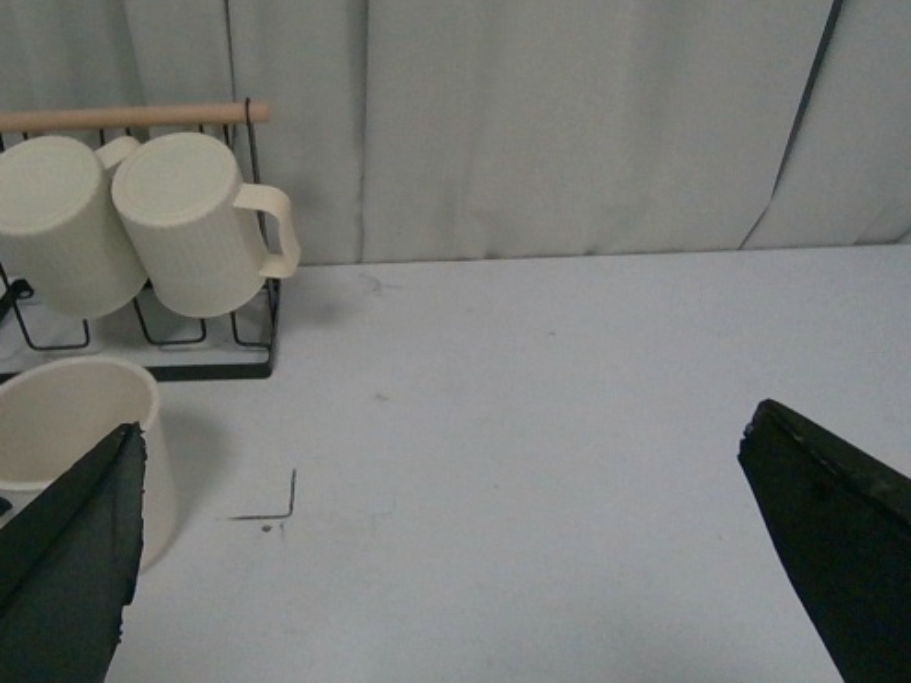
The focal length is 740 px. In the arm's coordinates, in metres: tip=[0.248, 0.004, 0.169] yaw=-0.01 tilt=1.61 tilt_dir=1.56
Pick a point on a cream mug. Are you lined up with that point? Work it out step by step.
Cream mug: pixel (57, 439)
Where the gripper would land if it went straight down: below the image
Offset right in the image ≈ -0.175 m
Offset up in the image ≈ 0.228 m
Image right, in the arm's axes = (cos(yaw), sin(yaw)) = (cos(-0.01), sin(-0.01)) = (1.000, -0.010)
Image up, in the arm's axes = (-sin(yaw), cos(yaw)) = (0.010, 1.000)
Move = offset right · image right + offset up · image up = -0.175 · (1.000, -0.010) + 0.228 · (0.010, 1.000) = (-0.173, 0.230) m
Target = tip + move = (0.248, 0.004) + (-0.173, 0.230) = (0.075, 0.234) m
Distance to move = √((-0.173)² + 0.230²) = 0.288 m
Lined up (within 0.02 m)? 0.288 ≥ 0.02, so no
